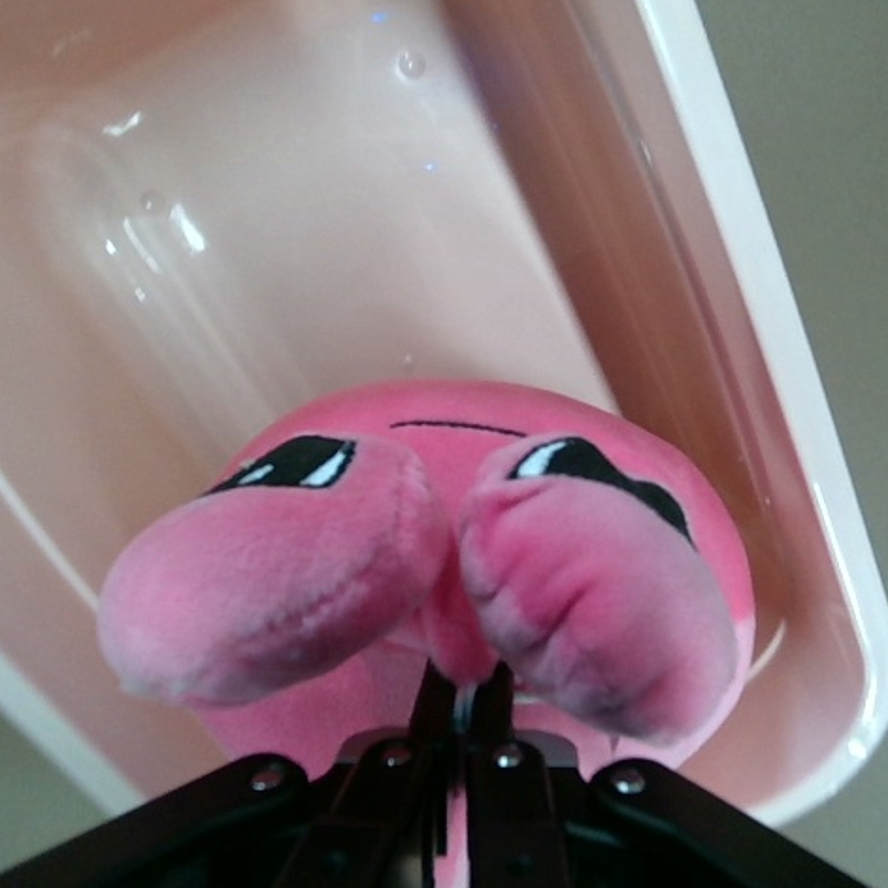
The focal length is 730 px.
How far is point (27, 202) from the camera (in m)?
0.269
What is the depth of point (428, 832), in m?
0.119
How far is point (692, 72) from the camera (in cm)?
16.1
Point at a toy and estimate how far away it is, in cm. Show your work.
Position in the image: (457, 525)
Edge pixels: (109, 578), (747, 574)
Size in pixels = sqrt((747 - 109)^2 + (578 - 574)^2) = 638 px
True size: about 13.4 cm
Distance = focal length * true size / size in pixels = 730 * 13.4 / 638 = 15.3 cm
